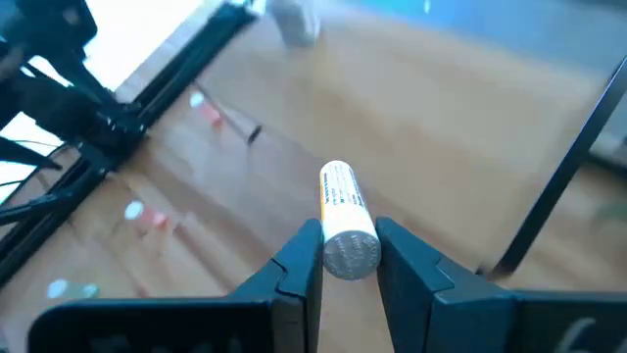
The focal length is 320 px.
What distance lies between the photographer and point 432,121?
0.31 metres

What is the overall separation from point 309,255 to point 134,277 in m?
0.54

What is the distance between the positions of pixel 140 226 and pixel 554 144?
590 mm

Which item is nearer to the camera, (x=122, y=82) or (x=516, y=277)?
(x=516, y=277)

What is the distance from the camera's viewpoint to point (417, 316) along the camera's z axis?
2.63 inches

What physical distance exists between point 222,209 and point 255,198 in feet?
0.19

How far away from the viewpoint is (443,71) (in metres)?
0.33

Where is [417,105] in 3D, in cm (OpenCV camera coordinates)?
(9.8, -7.2, 31.8)

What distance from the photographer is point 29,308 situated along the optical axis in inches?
21.25

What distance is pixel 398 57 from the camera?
349mm

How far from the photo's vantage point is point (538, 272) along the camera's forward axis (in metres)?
0.36

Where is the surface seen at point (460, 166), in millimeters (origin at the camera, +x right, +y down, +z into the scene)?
(125, -10, 280)

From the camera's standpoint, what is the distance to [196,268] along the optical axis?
1.579 feet

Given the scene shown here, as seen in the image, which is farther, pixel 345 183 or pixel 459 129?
pixel 459 129

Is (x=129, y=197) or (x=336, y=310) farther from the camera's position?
(x=129, y=197)

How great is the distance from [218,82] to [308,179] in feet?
0.61

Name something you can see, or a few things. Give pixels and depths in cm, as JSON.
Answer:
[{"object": "small white tube-shaped bottle", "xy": [345, 222], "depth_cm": 9.3}]

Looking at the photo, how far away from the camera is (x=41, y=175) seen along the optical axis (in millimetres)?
664
